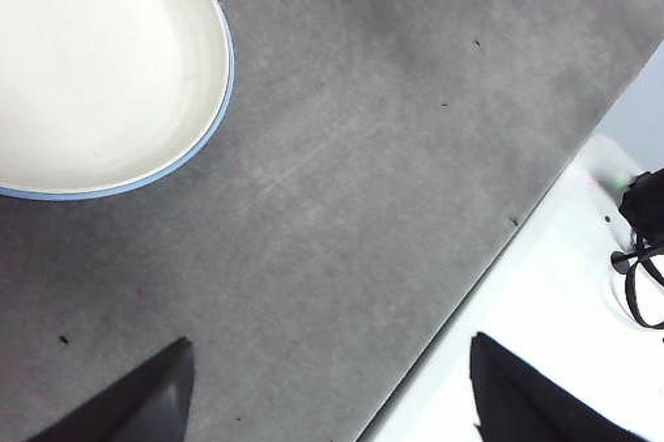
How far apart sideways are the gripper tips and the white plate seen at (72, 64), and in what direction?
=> Left: 5.9 inches
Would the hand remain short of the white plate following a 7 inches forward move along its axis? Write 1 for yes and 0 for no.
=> 1
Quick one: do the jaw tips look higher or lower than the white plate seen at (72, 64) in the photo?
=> Lower
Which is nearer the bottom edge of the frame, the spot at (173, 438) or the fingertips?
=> The spot at (173, 438)
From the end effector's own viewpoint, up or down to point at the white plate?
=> Up
